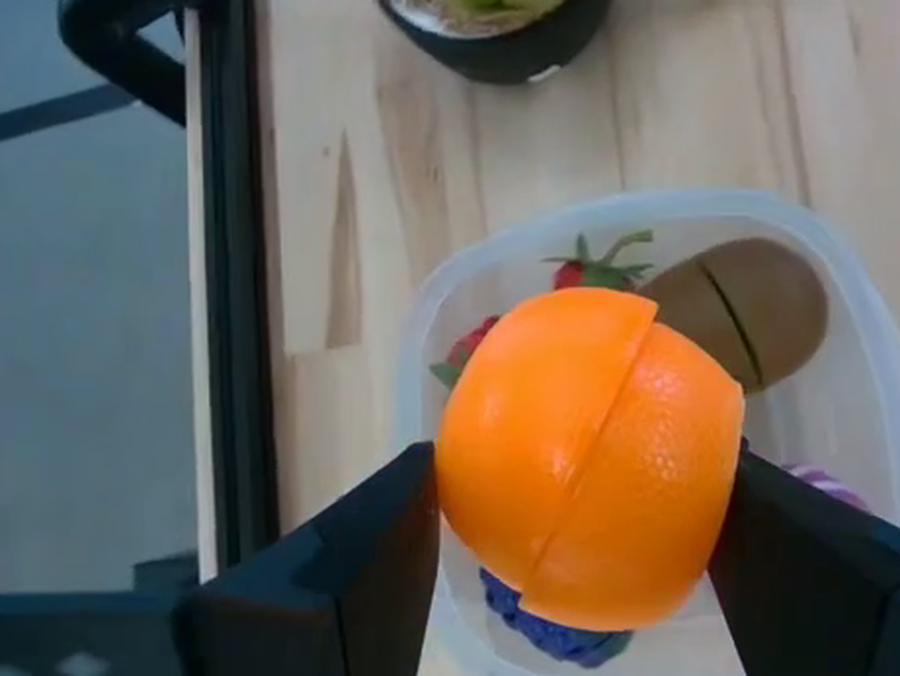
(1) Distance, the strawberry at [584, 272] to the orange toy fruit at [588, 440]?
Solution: Approximately 15.6 centimetres.
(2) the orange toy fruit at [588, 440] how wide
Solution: Approximately 4.3 centimetres.
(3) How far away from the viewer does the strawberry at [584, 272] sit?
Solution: Approximately 23.3 centimetres.
